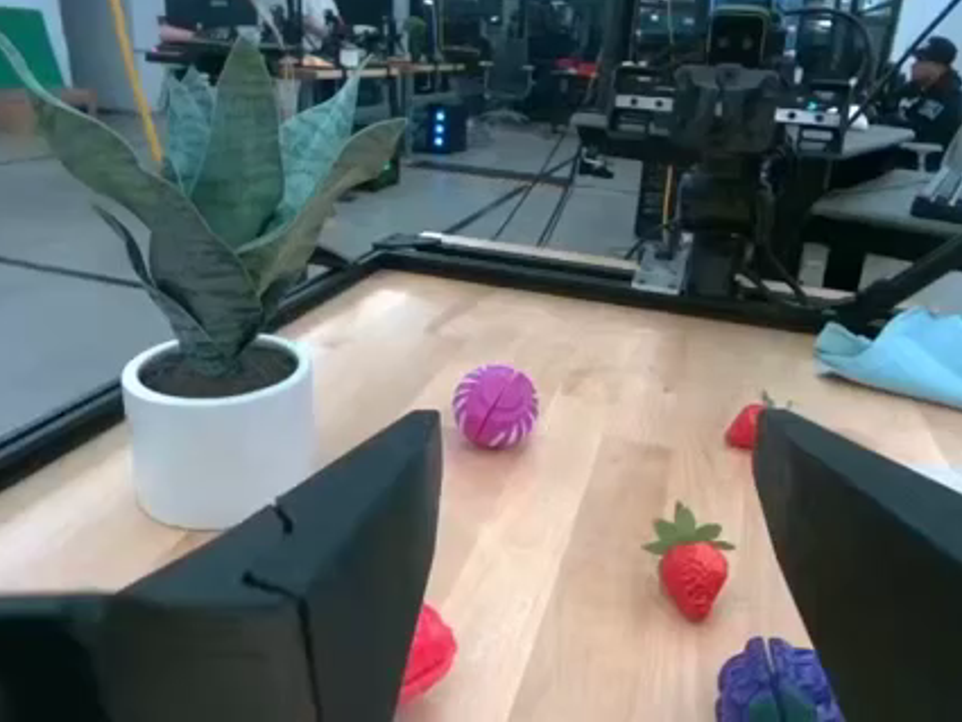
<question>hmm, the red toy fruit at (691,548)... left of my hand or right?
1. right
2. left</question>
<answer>1. right</answer>
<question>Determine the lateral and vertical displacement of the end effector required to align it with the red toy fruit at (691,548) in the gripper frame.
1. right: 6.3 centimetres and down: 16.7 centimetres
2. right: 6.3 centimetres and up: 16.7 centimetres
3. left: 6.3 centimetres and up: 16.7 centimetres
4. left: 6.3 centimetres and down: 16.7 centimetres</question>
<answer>1. right: 6.3 centimetres and down: 16.7 centimetres</answer>
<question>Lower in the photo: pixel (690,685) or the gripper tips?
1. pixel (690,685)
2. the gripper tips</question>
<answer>1. pixel (690,685)</answer>
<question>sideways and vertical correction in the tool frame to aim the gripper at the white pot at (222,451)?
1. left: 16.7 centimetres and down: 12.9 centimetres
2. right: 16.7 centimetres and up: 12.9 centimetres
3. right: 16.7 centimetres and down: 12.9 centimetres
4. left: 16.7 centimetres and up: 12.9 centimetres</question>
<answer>1. left: 16.7 centimetres and down: 12.9 centimetres</answer>
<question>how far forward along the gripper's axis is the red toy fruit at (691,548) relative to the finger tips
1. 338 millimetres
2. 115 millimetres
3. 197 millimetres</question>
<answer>3. 197 millimetres</answer>
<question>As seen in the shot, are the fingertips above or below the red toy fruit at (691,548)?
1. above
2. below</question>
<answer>1. above</answer>
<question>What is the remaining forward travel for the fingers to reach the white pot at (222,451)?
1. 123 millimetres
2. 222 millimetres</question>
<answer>2. 222 millimetres</answer>
